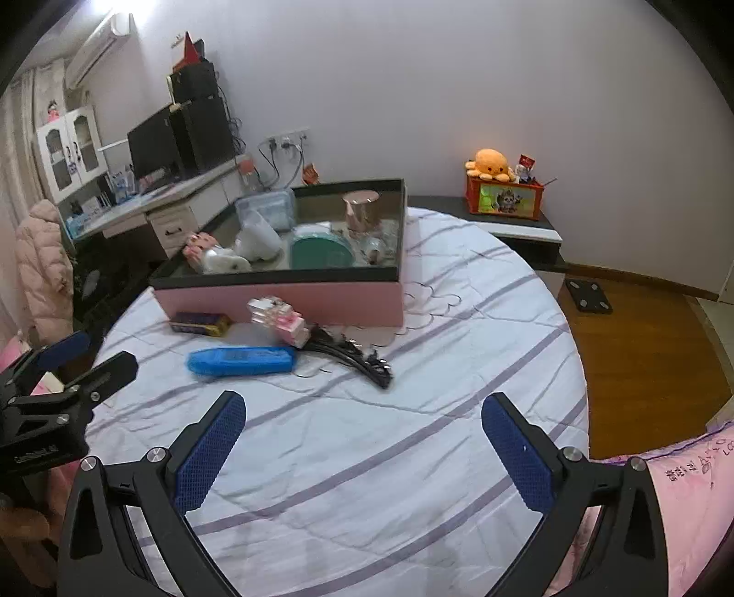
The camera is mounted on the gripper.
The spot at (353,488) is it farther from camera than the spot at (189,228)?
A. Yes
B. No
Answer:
B.
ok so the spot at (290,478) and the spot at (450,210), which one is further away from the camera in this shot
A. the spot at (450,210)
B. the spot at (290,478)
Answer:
A.
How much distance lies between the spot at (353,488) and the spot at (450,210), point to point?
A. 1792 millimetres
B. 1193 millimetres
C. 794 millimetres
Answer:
B.
